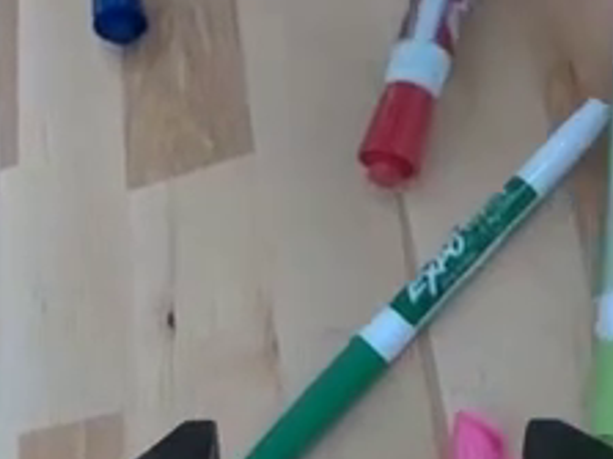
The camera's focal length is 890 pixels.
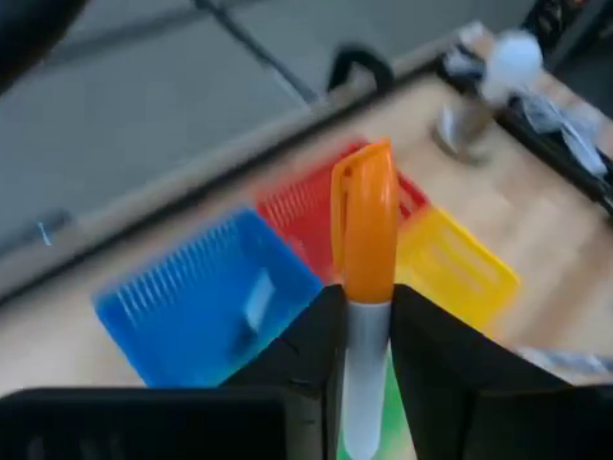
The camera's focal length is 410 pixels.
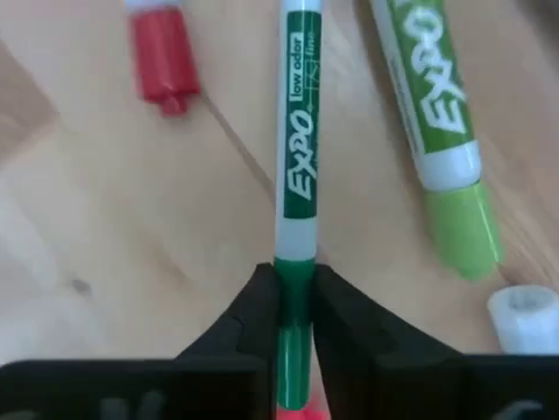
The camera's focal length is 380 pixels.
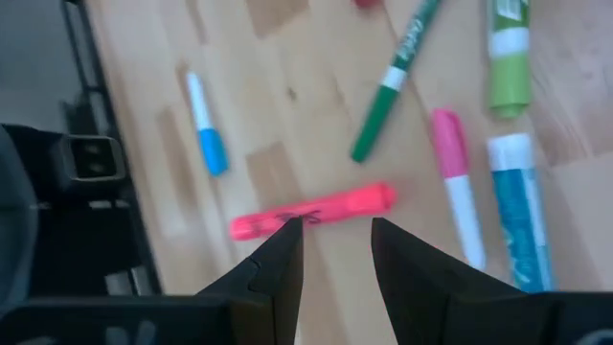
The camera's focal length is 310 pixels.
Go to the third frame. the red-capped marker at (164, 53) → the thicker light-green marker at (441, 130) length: 7.7 cm
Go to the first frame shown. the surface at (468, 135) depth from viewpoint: 25.8 cm
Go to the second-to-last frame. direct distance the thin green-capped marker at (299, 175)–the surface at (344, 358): 4.5 cm
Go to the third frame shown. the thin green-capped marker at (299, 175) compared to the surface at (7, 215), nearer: the thin green-capped marker at (299, 175)
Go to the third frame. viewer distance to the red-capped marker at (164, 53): 10.1 cm
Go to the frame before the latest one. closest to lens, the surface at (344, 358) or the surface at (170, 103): the surface at (344, 358)
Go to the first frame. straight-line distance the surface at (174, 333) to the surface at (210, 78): 8.8 cm
